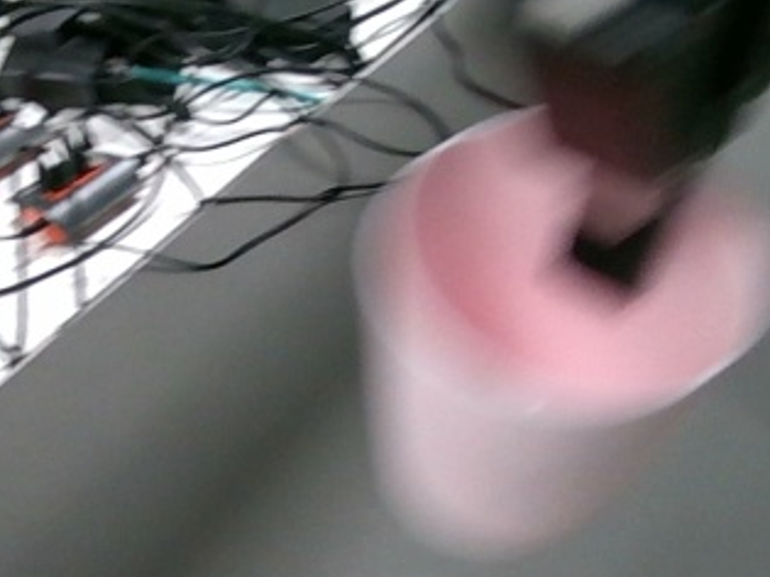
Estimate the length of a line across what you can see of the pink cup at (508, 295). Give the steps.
Real span: about 12.6 cm
Endpoints: (390, 188), (661, 435)
Span in pixels = sqrt((661 - 390)^2 + (435 - 188)^2) = 367 px
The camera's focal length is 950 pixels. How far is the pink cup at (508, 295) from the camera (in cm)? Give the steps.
Depth = focal length * real span / span in pixels = 950 * 12.6 / 367 = 32.6 cm
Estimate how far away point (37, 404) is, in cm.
65.1
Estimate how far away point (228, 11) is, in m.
0.87
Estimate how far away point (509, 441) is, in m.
0.33
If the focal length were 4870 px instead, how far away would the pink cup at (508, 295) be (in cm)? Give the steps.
Depth = focal length * real span / span in pixels = 4870 * 12.6 / 367 = 167.2 cm
